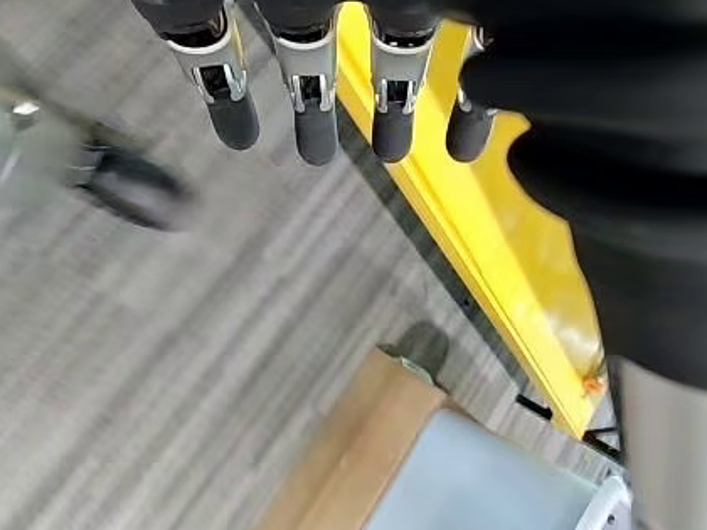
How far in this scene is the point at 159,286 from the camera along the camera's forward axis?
649mm

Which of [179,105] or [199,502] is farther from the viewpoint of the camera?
[199,502]

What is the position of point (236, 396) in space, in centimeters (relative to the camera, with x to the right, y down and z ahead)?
(-16.9, 18.9, 76.3)

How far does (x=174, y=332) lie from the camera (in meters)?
0.678

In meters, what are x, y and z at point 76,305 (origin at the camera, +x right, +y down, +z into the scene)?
(-0.316, 0.046, 0.600)

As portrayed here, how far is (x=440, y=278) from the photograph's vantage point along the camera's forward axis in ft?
3.166

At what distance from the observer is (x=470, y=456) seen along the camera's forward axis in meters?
0.752

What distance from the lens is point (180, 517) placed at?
0.768m

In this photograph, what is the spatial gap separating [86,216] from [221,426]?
1.175 ft

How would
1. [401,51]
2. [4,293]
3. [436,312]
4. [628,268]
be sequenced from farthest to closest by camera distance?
[436,312], [4,293], [401,51], [628,268]

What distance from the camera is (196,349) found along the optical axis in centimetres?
70.2

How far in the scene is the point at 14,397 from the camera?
59.6 centimetres

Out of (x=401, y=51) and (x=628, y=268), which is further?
(x=401, y=51)

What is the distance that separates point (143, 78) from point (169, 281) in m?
0.241

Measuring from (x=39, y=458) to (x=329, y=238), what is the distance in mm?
456

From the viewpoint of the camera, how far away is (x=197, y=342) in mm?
701

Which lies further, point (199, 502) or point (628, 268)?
point (199, 502)

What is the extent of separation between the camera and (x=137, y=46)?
0.567m

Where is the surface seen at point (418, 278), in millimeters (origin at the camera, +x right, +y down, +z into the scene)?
(114, 23, 927)

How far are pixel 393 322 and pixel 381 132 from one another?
754 mm

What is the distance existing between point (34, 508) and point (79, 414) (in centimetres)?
12.5

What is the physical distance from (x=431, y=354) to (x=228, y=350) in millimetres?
437

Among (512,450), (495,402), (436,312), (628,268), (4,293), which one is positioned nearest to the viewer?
(628,268)
